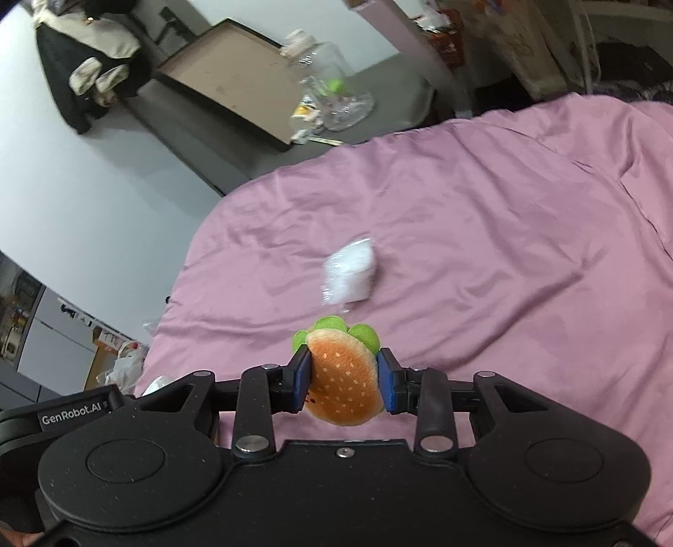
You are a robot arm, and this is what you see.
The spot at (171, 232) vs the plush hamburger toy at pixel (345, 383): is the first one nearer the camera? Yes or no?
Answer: no
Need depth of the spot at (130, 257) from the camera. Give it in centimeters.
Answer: around 124.3 cm
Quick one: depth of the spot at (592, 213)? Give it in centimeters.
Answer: around 20.6 cm
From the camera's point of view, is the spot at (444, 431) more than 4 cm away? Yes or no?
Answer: yes
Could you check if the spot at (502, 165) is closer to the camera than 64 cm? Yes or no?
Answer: yes
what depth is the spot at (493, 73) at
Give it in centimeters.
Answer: around 63.1 cm
